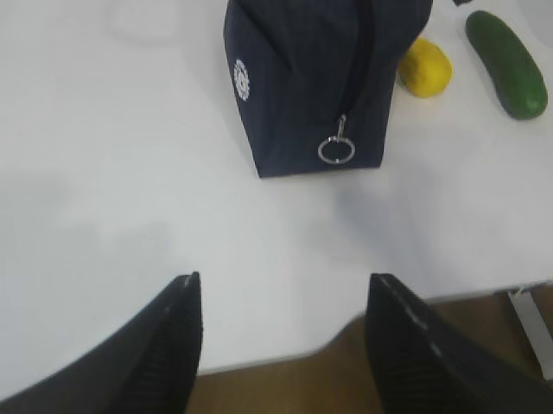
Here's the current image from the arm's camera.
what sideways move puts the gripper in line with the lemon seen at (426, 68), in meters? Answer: Best guess: 0.141m to the right.
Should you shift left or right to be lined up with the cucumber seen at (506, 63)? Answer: Right!
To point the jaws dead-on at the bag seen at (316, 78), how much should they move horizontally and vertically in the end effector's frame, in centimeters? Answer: Aligning the claw with the bag seen at (316, 78) in the end effector's frame takes 2.2cm to the right and 4.6cm up.
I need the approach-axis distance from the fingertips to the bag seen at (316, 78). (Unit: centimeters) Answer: Around 19.1cm to go.
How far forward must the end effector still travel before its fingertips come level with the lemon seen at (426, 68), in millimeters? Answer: Still 334mm.
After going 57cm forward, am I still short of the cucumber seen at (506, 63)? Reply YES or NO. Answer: NO
